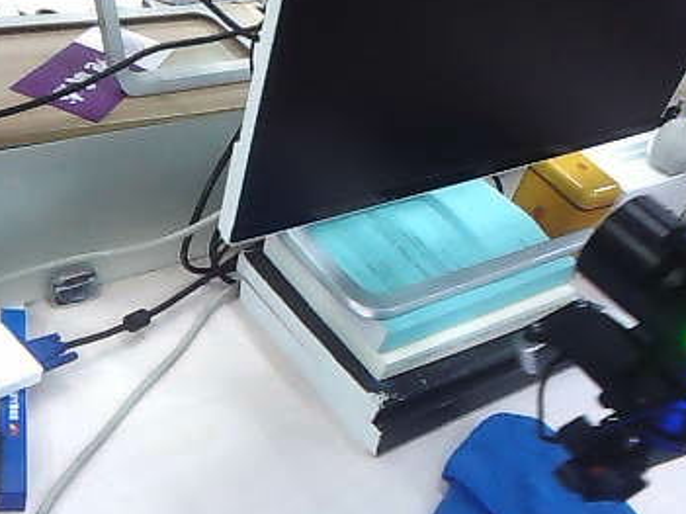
Tell me the distance between the spot at pixel [415, 370] and the spot at pixel [567, 38].
a. 29.4 cm
b. 16.0 cm
c. 4.7 cm
d. 8.7 cm
a. 29.4 cm
the depth at the spot at pixel [157, 133]?
a. 38.6 cm
b. 74.4 cm
b. 74.4 cm
The spot at pixel [311, 399] is how far from the camera?
a. 51.5 cm
b. 34.4 cm
c. 77.1 cm
c. 77.1 cm
So how far away from us is the spot at pixel [415, 370] in this picture?
a. 221.2 cm
b. 108.6 cm
c. 76.1 cm
d. 155.0 cm
c. 76.1 cm
At what distance from the camera does the spot at pixel [239, 327] appear?
a. 178.3 cm
b. 82.0 cm
c. 263.0 cm
d. 120.9 cm
b. 82.0 cm
How far into the scene is the spot at pixel [567, 38], counting from the camera?
a. 46.8 cm
b. 71.9 cm
c. 30.5 cm
b. 71.9 cm
Tell me how far into the scene the spot at pixel [456, 313] sits, measured from the camera.
a. 41.3 cm
b. 78.1 cm
b. 78.1 cm
